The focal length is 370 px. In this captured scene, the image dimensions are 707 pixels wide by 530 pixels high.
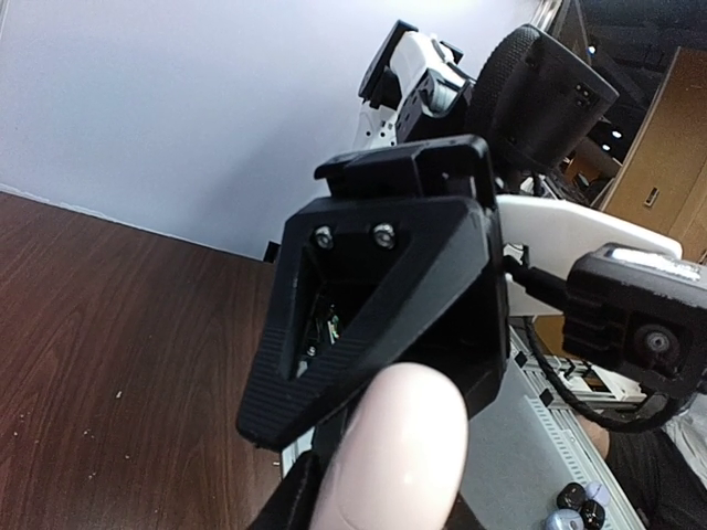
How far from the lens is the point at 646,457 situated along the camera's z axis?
0.615 metres

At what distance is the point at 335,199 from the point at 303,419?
0.259 ft

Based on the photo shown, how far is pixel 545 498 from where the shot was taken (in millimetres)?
421

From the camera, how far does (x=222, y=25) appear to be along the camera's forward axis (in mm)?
503

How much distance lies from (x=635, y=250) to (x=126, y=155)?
2.456 ft

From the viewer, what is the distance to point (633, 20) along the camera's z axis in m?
2.186

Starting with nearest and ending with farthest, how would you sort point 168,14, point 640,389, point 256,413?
point 256,413, point 168,14, point 640,389

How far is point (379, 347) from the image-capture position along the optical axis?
80 mm

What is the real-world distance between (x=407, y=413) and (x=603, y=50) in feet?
15.315

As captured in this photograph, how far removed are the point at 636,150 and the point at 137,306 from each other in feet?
10.564

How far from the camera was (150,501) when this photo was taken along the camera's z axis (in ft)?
0.818

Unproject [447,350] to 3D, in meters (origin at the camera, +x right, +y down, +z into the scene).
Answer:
(0.031, 0.028, 0.134)

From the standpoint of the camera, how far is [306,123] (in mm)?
627

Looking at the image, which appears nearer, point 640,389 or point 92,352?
point 92,352

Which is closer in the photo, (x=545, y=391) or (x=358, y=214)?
(x=358, y=214)

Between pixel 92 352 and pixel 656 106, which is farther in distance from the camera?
pixel 656 106

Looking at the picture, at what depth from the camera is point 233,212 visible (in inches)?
26.96

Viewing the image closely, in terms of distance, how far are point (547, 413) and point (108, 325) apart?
730mm

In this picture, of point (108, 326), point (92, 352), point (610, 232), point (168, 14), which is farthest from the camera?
point (168, 14)

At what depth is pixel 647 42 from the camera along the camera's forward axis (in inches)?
90.05

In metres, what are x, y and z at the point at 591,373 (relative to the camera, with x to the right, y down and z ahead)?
(0.574, 0.245, 0.794)

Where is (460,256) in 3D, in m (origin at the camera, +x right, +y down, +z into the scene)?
(0.024, -0.005, 0.091)

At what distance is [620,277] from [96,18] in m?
0.789
